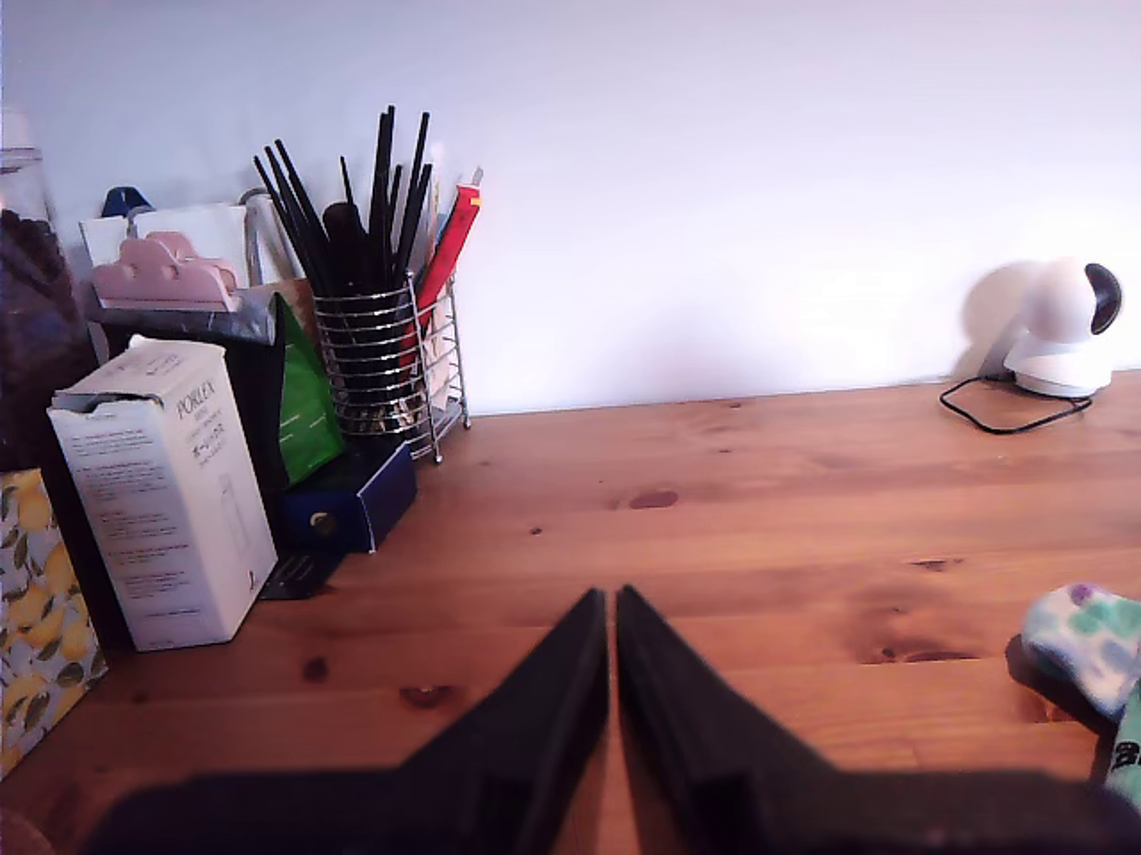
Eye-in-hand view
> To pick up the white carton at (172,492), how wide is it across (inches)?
4 in
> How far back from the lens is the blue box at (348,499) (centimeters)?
56 cm
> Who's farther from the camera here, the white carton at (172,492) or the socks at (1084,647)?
the white carton
